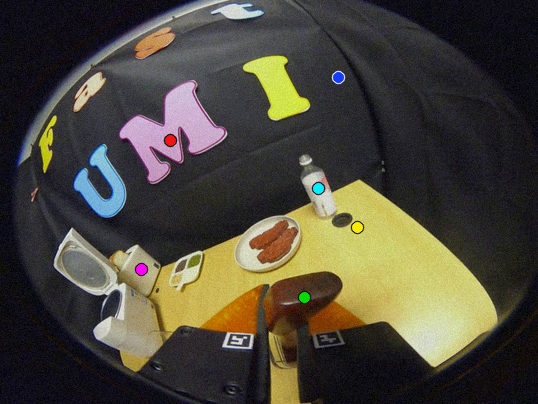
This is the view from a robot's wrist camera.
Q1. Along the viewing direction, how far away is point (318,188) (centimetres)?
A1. 42.4

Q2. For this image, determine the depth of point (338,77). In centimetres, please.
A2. 52.5

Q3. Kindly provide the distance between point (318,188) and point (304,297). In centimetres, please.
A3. 38.6

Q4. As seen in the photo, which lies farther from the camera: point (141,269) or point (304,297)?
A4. point (141,269)

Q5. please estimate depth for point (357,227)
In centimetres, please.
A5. 39.4

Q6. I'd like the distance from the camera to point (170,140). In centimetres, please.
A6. 54.3

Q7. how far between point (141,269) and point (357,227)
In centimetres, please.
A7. 79.8

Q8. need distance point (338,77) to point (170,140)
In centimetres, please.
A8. 71.5

